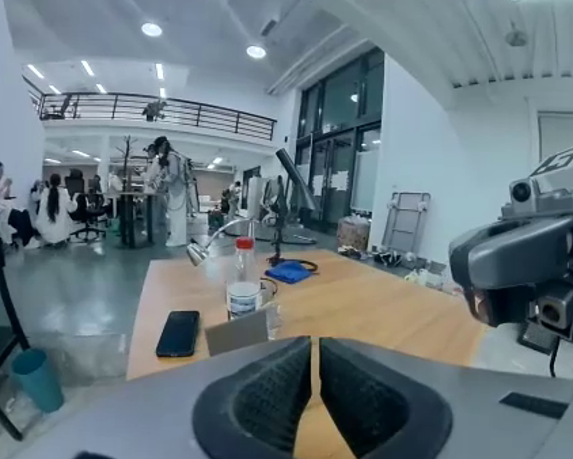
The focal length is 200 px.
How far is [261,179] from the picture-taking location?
6327mm

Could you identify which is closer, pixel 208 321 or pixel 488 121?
pixel 208 321

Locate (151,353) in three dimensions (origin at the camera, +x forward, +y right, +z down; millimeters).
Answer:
(332, -271, 235)

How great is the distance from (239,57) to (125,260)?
595.9 centimetres

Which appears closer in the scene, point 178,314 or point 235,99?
point 178,314

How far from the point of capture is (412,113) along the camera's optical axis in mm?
2710

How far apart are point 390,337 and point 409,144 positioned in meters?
3.31

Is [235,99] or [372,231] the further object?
[235,99]

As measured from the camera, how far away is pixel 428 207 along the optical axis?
2.50 meters

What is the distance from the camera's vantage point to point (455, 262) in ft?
0.33

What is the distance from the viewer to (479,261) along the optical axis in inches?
3.29

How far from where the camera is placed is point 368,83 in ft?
12.83

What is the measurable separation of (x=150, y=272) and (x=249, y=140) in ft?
20.32

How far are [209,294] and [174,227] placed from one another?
2.66 metres

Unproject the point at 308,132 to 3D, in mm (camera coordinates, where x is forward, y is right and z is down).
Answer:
(5682, 600, -2849)

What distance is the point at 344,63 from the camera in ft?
14.22

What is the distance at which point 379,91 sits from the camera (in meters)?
3.67

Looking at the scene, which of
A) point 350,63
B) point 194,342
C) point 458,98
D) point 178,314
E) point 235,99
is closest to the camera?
point 194,342

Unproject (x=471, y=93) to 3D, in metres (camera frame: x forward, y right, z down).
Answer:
(1.862, 2.475, -1.973)

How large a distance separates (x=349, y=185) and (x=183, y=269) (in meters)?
4.05

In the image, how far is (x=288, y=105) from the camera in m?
6.02

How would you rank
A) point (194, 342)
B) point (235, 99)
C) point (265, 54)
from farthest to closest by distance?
point (235, 99)
point (265, 54)
point (194, 342)

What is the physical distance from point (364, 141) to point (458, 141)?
2.15m
